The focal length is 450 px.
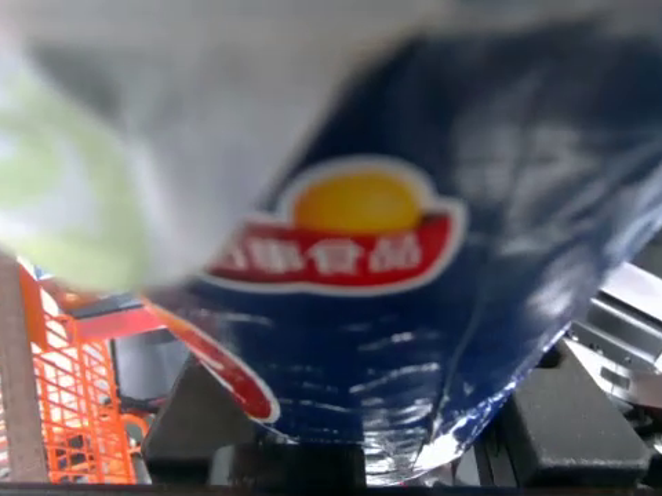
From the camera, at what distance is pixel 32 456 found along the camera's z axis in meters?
0.25

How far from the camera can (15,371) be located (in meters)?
0.27

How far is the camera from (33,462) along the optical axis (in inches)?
9.74

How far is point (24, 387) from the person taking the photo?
10.46 inches
